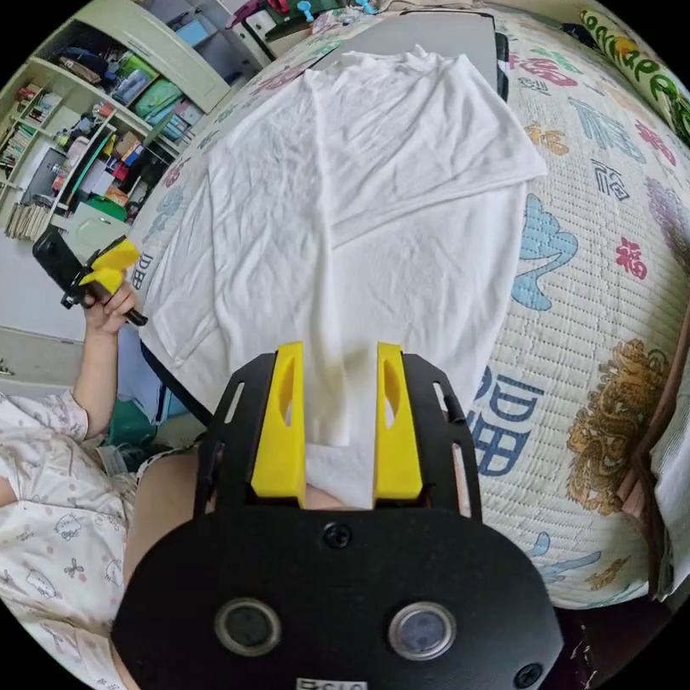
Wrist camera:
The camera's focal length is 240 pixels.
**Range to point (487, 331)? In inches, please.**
The depth is 8 inches.

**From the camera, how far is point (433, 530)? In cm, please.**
Somewhere near 4 centimeters.

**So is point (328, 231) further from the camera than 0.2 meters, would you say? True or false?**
True.

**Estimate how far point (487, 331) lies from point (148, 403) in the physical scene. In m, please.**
Approximately 1.13 meters.

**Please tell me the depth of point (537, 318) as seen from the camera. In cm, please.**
Maybe 21 centimeters.

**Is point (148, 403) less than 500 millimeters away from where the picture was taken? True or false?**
False.

